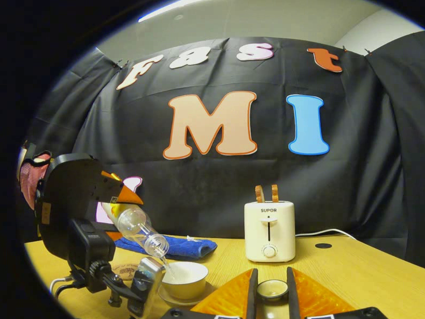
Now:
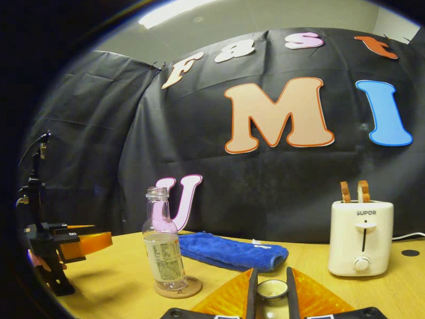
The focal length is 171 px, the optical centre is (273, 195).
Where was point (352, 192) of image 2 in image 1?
[266, 194]
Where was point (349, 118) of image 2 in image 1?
[274, 129]
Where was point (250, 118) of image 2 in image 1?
[187, 128]
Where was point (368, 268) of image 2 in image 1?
[276, 255]
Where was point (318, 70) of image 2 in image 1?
[256, 83]
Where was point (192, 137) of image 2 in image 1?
[136, 142]
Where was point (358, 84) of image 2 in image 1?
[288, 98]
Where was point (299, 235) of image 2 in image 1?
[226, 231]
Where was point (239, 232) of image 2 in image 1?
[175, 228]
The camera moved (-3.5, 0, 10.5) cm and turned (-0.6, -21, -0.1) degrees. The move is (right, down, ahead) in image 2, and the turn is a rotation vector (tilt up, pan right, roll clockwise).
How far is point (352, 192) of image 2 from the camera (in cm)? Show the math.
Same point in image 1: (266, 194)
Lens distortion: too large to triangulate
Depth by eye ≈ 53.2 cm
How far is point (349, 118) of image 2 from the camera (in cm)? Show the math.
Same point in image 1: (274, 129)
Lens distortion: too large to triangulate
Depth by eye ≈ 51.8 cm
